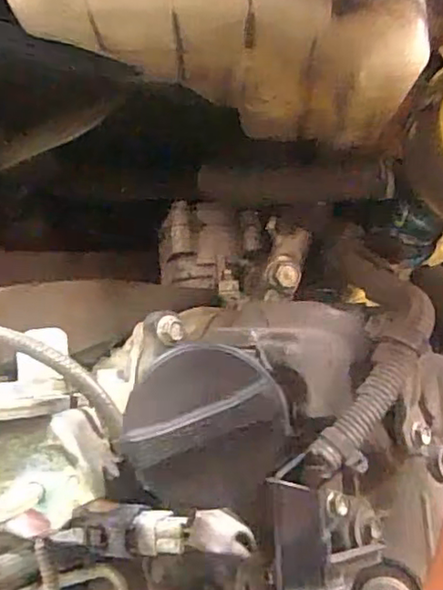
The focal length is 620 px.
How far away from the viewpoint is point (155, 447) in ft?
0.649

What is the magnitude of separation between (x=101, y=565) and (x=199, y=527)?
0.089m

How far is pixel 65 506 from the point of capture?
0.231m

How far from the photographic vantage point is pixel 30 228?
54.8cm

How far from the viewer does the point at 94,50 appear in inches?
13.10

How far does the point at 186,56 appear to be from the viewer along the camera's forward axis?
33.6 centimetres

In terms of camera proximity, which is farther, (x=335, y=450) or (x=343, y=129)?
(x=343, y=129)

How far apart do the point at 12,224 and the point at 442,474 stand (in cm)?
39.6

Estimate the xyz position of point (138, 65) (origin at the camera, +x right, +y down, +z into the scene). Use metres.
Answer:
(-0.048, -0.133, 0.350)

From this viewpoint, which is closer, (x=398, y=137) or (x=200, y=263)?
(x=398, y=137)

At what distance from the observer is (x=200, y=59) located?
0.341 metres

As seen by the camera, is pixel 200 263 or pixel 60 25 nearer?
pixel 60 25

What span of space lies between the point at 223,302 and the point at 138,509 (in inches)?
6.04

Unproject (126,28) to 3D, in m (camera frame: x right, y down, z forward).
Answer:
(-0.049, -0.136, 0.309)

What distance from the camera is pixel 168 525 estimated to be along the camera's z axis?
0.287 m

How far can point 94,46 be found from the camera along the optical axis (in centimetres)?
32.7

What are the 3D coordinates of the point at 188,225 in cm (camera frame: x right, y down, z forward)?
(-2.4, -5.0, 44.6)

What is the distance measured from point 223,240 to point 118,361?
143 mm

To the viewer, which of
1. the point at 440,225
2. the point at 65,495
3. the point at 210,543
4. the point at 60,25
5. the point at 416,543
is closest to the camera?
the point at 65,495

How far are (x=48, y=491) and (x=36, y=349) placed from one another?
5.8 centimetres

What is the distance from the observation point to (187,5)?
29.3cm

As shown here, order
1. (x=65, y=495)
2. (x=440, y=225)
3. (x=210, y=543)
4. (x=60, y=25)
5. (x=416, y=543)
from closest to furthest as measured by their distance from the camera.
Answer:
(x=65, y=495) < (x=210, y=543) < (x=60, y=25) < (x=416, y=543) < (x=440, y=225)
